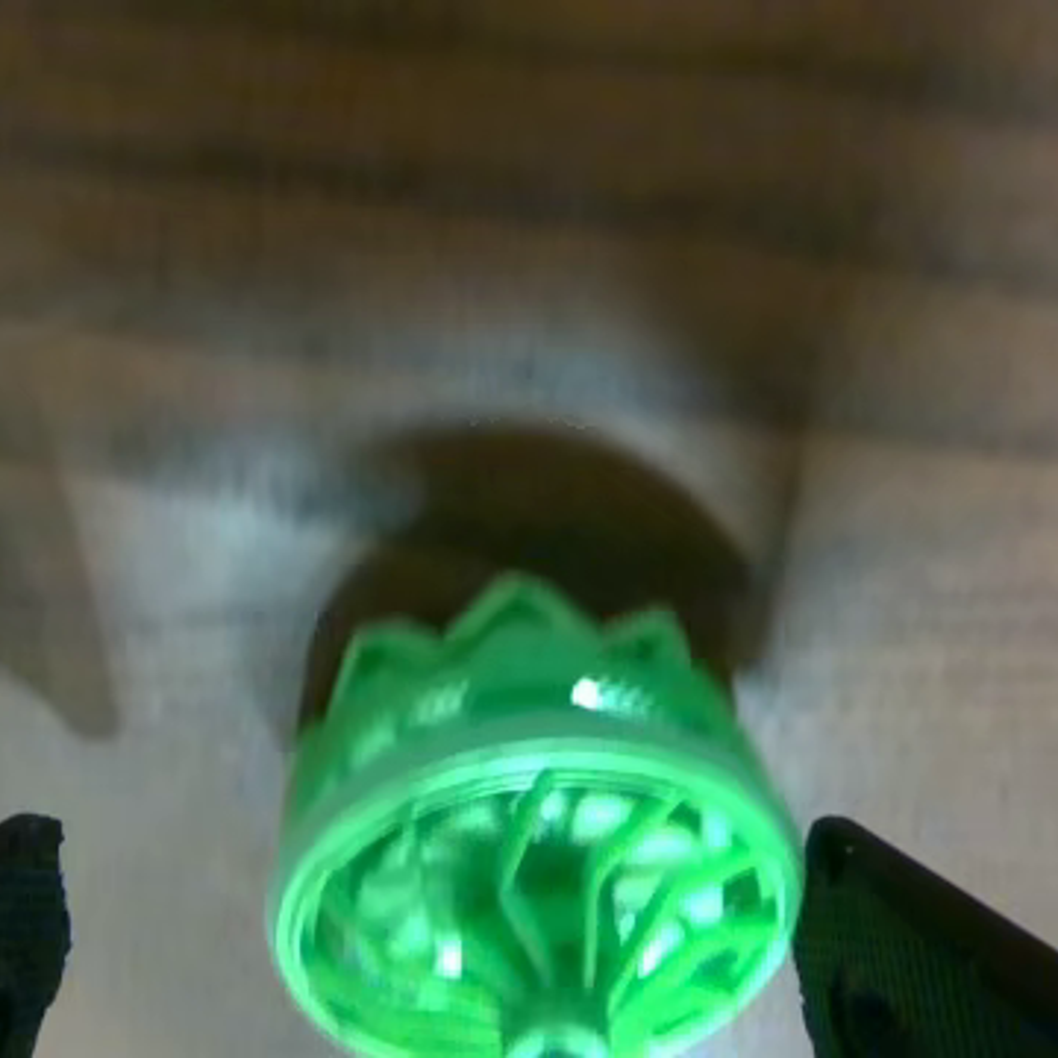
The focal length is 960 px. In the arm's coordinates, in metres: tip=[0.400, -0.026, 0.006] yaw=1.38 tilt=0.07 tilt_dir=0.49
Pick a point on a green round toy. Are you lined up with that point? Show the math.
Green round toy: pixel (536, 886)
Where the gripper would land: (407, 868)
Offset right in the image ~ 0.011 m
Offset up in the image ~ 0.008 m
Image right, in the arm's axes = (cos(yaw), sin(yaw)) = (cos(1.38), sin(1.38)) = (0.190, 0.982)
Image up, in the arm's axes = (-sin(yaw), cos(yaw)) = (-0.982, 0.190)
Move = offset right * image right + offset up * image up = 0.011 * (0.190, 0.982) + 0.008 * (-0.982, 0.190) = (-0.006, 0.012) m
Goal = tip + move = (0.400, -0.026) + (-0.006, 0.012) = (0.394, -0.014) m
Length of the move = sqrt((-0.006)**2 + 0.012**2) = 0.013 m
Lined up (within 0.02 m)? 0.013 < 0.02, so yes
